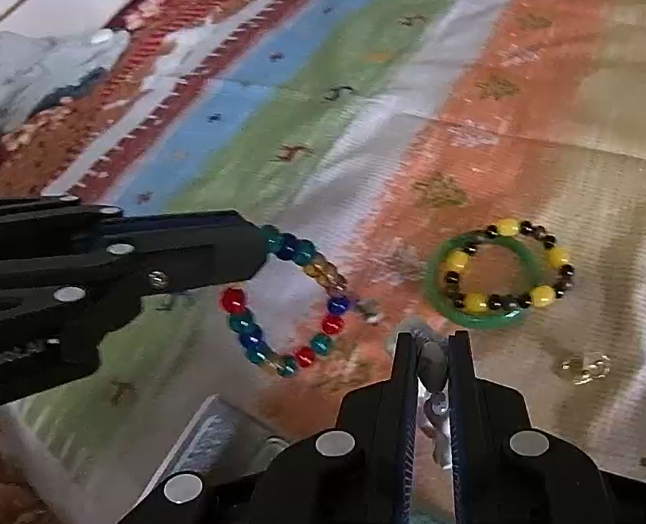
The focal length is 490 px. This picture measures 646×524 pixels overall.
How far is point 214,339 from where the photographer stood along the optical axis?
0.33 meters

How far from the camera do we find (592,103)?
36.1 cm

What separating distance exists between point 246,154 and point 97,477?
0.30m

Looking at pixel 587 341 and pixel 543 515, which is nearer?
pixel 543 515

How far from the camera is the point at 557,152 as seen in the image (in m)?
0.34

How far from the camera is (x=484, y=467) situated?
0.242 feet

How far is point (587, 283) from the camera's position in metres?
0.28

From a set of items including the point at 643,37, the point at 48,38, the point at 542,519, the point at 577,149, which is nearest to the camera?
the point at 542,519

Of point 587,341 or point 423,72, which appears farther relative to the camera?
point 423,72

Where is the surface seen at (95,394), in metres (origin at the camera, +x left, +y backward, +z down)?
(0.178, -0.337, 0.100)

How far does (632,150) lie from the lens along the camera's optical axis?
0.32 m

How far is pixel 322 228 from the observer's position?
1.194 feet

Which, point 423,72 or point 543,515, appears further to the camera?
point 423,72

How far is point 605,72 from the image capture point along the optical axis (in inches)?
14.88

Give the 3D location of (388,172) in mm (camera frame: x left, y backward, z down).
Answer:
(-51, -380, -71)

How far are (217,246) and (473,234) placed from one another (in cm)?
21.8

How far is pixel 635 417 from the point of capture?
0.706ft

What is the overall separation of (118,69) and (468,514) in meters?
0.79

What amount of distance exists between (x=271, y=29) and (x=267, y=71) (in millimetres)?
117

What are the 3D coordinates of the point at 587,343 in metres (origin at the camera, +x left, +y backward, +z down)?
(-0.152, -0.253, 0.050)

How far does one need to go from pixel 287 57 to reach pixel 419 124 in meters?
0.22

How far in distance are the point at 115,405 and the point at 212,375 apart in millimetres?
85

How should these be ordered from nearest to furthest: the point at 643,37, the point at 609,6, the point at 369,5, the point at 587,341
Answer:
the point at 587,341
the point at 643,37
the point at 609,6
the point at 369,5
